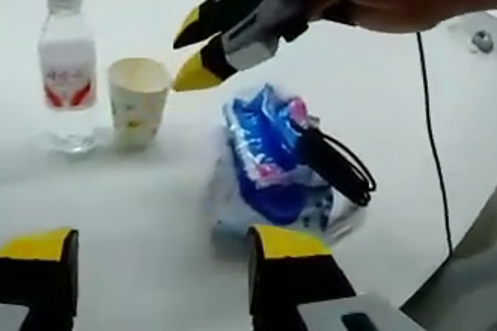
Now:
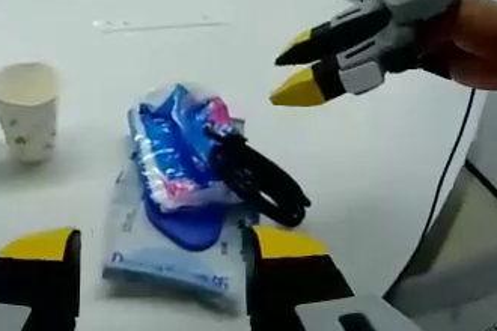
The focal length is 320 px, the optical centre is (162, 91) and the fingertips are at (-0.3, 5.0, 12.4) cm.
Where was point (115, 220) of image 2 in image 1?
[216, 194]
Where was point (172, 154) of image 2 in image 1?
[262, 142]
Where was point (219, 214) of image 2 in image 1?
[301, 194]
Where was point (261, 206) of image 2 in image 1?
[339, 185]
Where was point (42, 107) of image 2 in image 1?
[158, 95]
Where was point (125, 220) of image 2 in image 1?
[225, 194]
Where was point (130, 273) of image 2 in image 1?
[233, 235]
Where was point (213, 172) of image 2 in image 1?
[299, 157]
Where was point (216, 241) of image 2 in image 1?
[298, 216]
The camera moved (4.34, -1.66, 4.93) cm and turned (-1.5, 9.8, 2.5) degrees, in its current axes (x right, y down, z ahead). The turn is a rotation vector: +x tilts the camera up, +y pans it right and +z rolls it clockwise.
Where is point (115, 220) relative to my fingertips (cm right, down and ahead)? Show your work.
Match in image 1: (216, 194)
Lens distortion: too large to triangulate
Depth ≈ 24.3 cm
Right of the camera ≈ -3.9 cm
Down from the camera ≈ 10.5 cm
Offset = (right, down, depth) - fingertips = (-3.9, 10.5, 24.3) - (-0.3, 5.0, 12.4) = (-3.6, 5.5, 11.9) cm
Would closing now pinch that exact spot? no
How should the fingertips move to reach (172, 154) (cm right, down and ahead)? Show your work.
Match in image 1: (262, 142)
Lens distortion: too large to triangulate
Depth ≈ 30.3 cm
Right of the camera = (x - centre x) · depth / focal length = (172 - 162) · 30.3 / 320 = 0.9 cm
Down from the camera = (y - centre y) · depth / focal length = (154 - 91) · 30.3 / 320 = 6.0 cm
Offset = (right, down, depth) - fingertips = (0.9, 6.0, 30.3) - (-0.3, 5.0, 12.4) = (1.2, 1.0, 17.9) cm
Would closing now pinch that exact spot? no
